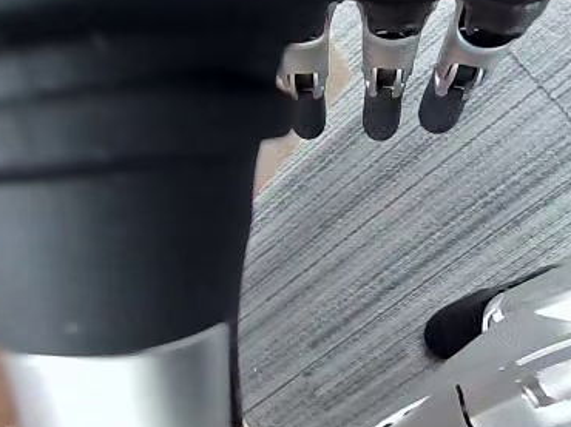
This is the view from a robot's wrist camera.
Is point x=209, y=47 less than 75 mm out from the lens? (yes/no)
yes

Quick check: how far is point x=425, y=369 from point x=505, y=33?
542 mm

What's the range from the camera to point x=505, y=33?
124 mm

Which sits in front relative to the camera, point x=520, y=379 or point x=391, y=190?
point x=520, y=379

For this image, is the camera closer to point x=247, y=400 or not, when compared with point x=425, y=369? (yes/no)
no

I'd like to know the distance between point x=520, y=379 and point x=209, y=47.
132 mm

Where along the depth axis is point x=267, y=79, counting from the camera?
61 mm

